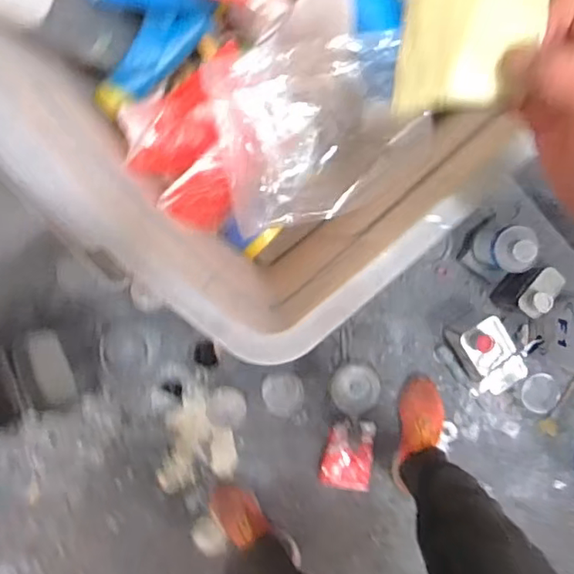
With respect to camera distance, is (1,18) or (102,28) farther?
(102,28)

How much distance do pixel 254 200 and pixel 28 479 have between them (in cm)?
123.5

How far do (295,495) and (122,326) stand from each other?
622mm

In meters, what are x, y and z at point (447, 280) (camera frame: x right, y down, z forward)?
(0.414, -0.017, 1.458)

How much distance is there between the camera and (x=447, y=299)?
146.5 centimetres

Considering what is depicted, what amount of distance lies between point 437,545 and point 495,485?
0.65 meters

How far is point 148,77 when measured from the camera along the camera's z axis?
65.5cm

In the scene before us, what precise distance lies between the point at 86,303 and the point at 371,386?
72.2 cm

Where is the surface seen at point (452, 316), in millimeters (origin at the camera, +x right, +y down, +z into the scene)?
(428, 76, 1460)

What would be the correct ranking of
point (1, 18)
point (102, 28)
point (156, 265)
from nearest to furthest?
point (156, 265) < point (1, 18) < point (102, 28)

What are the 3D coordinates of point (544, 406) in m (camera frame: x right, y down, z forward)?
(0.626, 0.291, 1.370)

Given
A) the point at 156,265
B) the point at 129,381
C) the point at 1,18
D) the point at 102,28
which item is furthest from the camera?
the point at 129,381

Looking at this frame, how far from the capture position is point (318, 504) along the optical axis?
1501mm

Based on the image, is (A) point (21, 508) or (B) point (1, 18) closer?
(B) point (1, 18)

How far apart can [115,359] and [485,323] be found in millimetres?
882

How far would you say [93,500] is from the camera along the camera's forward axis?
151.9 centimetres

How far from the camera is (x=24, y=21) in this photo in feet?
1.59

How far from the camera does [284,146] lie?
1.858 feet

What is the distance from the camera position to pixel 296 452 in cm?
146.8

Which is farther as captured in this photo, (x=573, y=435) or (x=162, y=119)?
(x=573, y=435)

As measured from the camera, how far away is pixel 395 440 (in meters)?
1.48

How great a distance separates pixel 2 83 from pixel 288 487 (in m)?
1.28

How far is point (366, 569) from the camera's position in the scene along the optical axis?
62.79 inches
